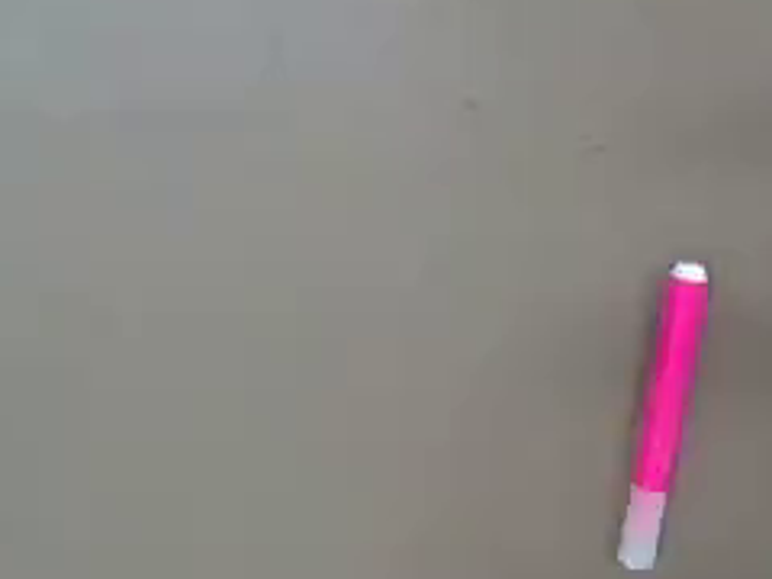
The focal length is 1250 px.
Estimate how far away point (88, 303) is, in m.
0.521
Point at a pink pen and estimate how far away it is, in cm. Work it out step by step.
Pixel: (657, 416)
Edge pixels: (634, 571), (691, 261)
Span in pixels = √((691 − 634)² + (571 − 261)²) = 315 px
Physical span ≈ 13.6 cm
Distance = focal length × physical span / span in pixels = 1250 × 13.6 / 315 = 54.0 cm
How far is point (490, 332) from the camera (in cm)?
52.5
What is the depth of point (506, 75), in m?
0.508
